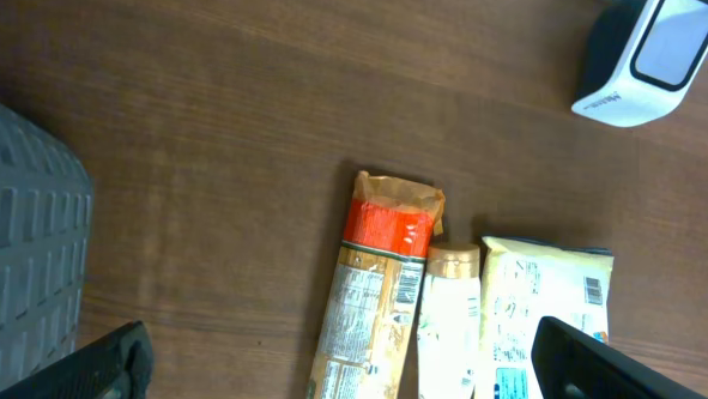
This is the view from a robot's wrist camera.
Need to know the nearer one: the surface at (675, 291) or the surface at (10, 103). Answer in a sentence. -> In this photo, of the surface at (675, 291) and the surface at (10, 103), the one closer to the camera is the surface at (10, 103).
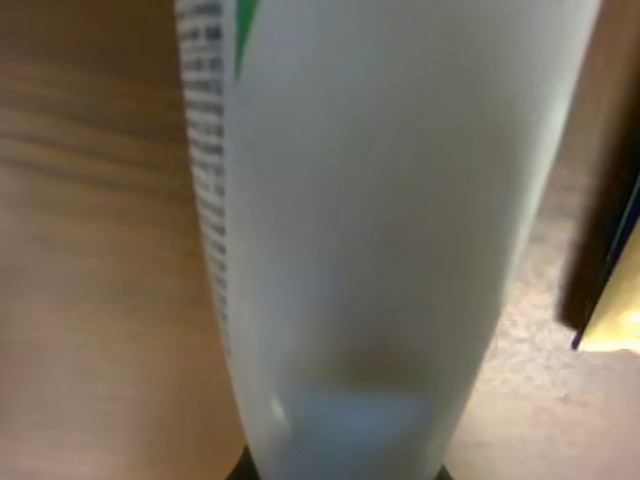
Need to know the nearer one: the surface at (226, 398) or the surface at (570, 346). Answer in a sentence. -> In this photo, of the surface at (226, 398) and the surface at (570, 346), the one closer to the camera is the surface at (570, 346).
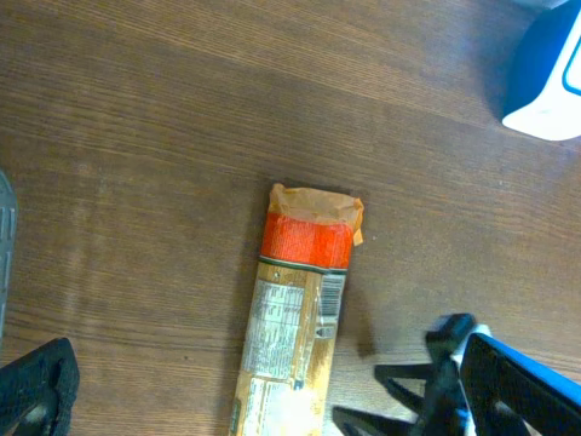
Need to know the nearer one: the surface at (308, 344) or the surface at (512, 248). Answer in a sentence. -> In this photo, of the surface at (308, 344) and the surface at (512, 248), the one closer to the camera is the surface at (308, 344).
